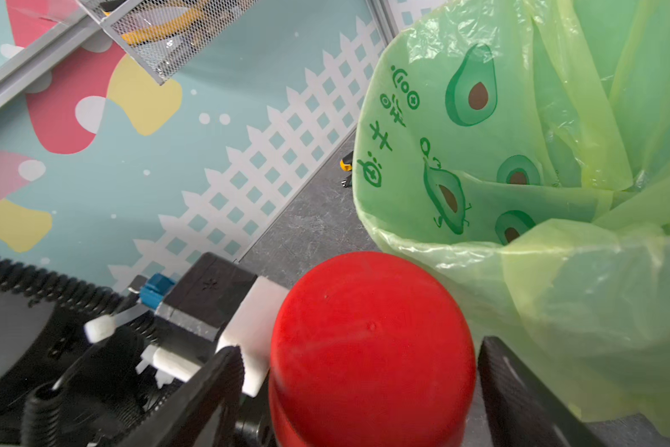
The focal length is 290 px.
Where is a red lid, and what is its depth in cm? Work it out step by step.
Pixel: (373, 366)
Edge pixels: (271, 360), (474, 360)
Size in pixels = 474 - 271 = 203 px
Actual size ~ 6.1 cm
Depth = focal length * actual size / size in pixels = 290 * 6.1 / 203 = 8.7 cm
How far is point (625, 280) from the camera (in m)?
0.09
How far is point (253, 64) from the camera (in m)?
0.58
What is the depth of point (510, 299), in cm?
10.7
